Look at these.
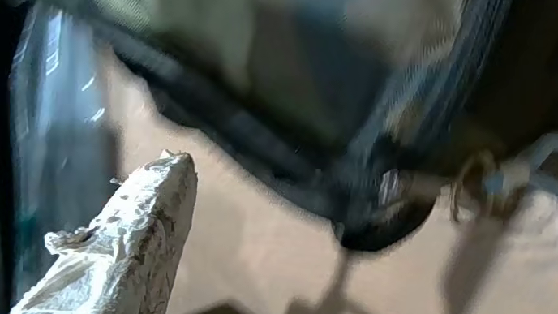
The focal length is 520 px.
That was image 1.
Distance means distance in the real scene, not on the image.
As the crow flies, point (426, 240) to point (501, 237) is 58 mm.
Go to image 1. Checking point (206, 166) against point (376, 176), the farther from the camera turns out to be point (206, 166).
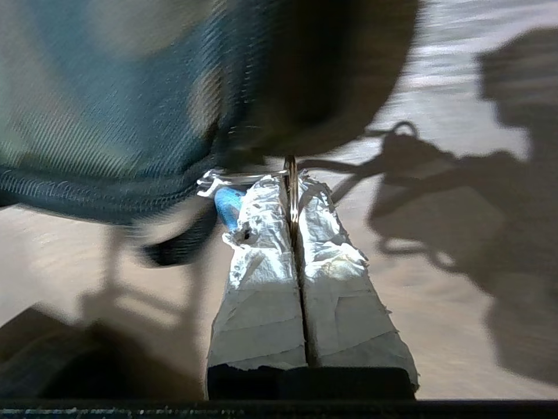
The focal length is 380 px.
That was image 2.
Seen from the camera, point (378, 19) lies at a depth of 237 mm.
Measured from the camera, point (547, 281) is 250 mm away.
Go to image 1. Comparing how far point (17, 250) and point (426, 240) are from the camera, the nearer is point (426, 240).
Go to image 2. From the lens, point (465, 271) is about 265 mm away.
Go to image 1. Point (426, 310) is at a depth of 373 mm.
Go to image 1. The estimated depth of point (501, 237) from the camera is 325 mm.
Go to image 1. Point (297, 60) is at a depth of 207 mm.
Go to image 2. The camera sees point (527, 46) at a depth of 218 mm.
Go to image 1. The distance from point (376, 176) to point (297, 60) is 55 mm.
